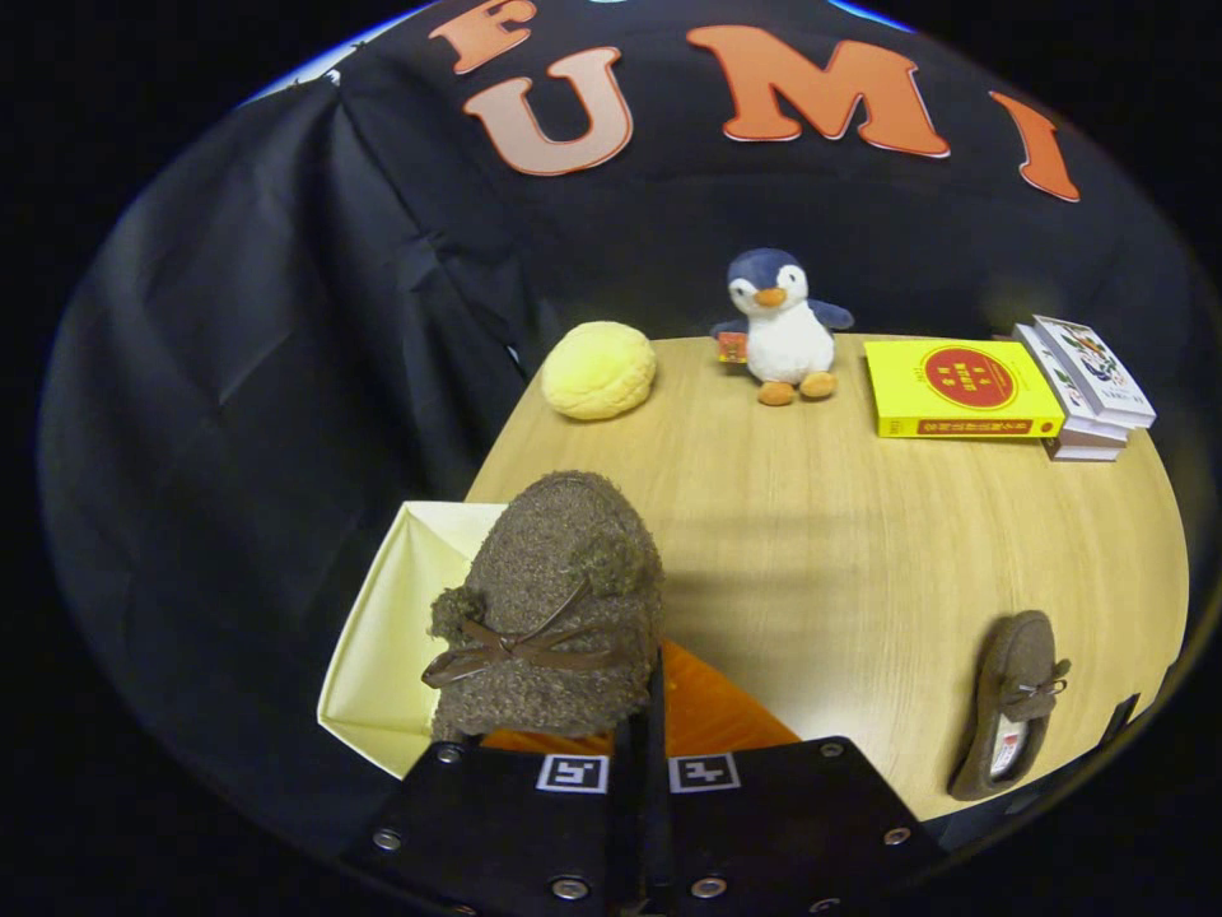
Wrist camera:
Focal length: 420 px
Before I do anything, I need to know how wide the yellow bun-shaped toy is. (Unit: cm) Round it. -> 16 centimetres
